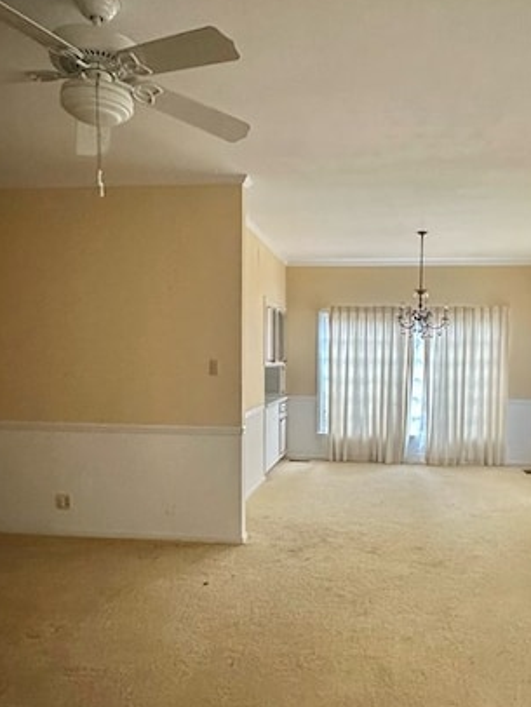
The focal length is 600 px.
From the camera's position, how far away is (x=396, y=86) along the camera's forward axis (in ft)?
9.31

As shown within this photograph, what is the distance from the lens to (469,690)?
2344 mm

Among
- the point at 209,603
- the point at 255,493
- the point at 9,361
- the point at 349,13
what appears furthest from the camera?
the point at 255,493

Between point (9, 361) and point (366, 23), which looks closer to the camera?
point (366, 23)

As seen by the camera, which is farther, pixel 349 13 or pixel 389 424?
pixel 389 424

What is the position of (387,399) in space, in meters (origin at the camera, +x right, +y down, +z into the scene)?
(1.58, 0.63, 7.45)

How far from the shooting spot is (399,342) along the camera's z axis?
7.48 meters

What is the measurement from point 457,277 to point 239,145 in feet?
15.0

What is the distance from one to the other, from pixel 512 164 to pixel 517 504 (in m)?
3.16

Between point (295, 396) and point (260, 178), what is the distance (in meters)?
3.92

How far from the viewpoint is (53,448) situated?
467 centimetres

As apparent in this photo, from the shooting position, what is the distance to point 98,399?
4.62 metres

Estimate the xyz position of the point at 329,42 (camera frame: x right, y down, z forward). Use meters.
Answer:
(0.27, -1.20, 2.48)

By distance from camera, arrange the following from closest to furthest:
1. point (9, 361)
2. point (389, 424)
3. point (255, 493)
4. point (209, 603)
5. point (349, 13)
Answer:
point (349, 13)
point (209, 603)
point (9, 361)
point (255, 493)
point (389, 424)

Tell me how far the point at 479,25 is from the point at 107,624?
10.4ft

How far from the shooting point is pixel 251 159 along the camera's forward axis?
156 inches

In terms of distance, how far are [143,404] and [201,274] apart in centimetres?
105

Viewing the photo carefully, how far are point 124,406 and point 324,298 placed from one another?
3.84m

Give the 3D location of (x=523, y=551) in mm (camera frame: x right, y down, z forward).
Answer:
(1881, 1451, 4076)

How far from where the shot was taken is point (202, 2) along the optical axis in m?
2.25

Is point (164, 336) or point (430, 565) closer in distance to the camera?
point (430, 565)

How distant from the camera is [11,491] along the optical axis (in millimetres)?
4729

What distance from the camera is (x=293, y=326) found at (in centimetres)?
783
